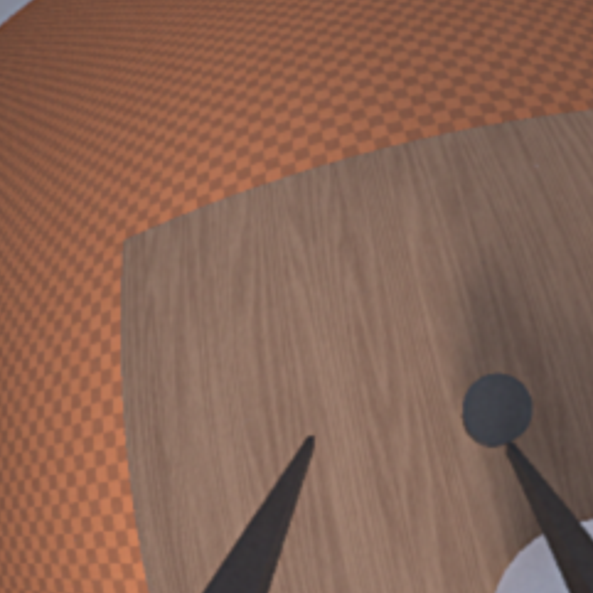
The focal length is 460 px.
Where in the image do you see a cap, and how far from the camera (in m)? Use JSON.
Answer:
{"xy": [495, 409], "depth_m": 0.145}

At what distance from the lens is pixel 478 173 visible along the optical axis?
0.696 ft

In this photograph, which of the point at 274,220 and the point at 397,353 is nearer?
the point at 397,353

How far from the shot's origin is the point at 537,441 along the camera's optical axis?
159 mm

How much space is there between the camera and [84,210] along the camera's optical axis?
1.568 metres

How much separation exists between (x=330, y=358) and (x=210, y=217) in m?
0.112

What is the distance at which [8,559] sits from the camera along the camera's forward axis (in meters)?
1.189

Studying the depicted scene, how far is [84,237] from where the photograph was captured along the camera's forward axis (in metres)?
1.510

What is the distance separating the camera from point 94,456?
117.9 cm

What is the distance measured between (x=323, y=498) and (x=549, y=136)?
21.4 centimetres

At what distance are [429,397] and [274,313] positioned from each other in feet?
0.275

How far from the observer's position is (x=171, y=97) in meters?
1.644

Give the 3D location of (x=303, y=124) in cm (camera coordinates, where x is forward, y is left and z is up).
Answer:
(134.0, -0.7, 52.7)

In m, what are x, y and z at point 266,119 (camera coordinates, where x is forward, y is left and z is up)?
(1.402, 0.110, 0.568)

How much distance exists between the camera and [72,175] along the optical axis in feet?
5.552

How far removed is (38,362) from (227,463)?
1.473m

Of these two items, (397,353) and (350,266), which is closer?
(397,353)
